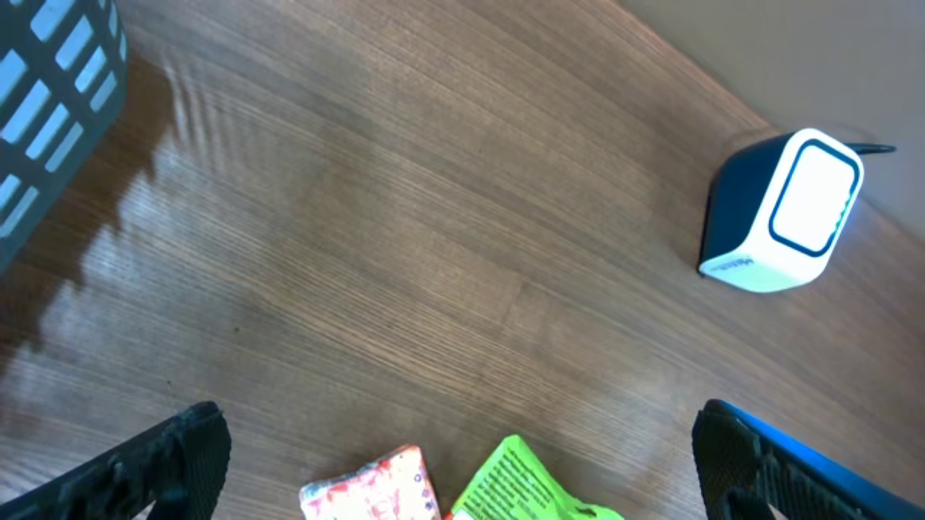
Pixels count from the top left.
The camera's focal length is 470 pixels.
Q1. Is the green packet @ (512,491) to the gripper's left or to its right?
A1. right

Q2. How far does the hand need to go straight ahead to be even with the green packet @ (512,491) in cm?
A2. 14.0

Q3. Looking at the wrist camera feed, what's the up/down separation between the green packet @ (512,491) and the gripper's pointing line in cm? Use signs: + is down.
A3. 20.2

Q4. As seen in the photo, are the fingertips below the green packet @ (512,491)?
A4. no

